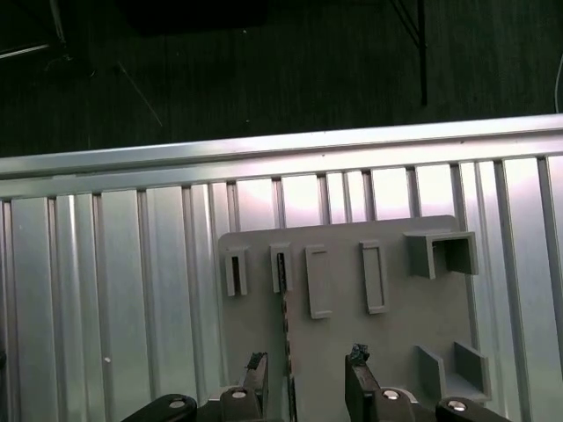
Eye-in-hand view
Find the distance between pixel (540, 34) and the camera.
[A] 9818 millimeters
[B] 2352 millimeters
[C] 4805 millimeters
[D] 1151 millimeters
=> D
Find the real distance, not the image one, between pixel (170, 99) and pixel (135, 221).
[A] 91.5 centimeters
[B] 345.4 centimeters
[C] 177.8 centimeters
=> A
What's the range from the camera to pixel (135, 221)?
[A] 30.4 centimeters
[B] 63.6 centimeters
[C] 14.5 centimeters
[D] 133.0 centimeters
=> A
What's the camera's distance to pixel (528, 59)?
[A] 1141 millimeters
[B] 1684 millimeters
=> A
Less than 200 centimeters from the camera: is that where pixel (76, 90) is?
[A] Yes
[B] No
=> A
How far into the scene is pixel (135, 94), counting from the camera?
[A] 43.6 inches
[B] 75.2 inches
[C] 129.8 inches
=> A
